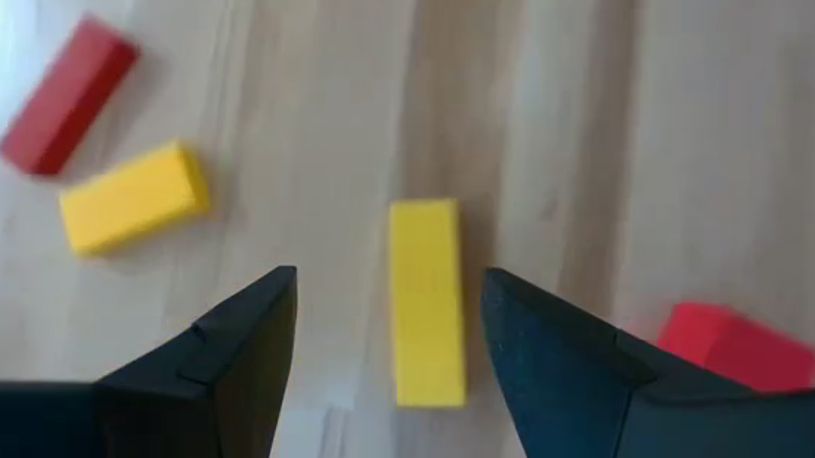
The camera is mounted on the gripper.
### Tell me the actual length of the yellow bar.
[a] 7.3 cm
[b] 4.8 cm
[a]

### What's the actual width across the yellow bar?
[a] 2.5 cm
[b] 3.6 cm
[a]

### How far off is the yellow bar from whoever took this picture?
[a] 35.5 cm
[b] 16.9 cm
[b]

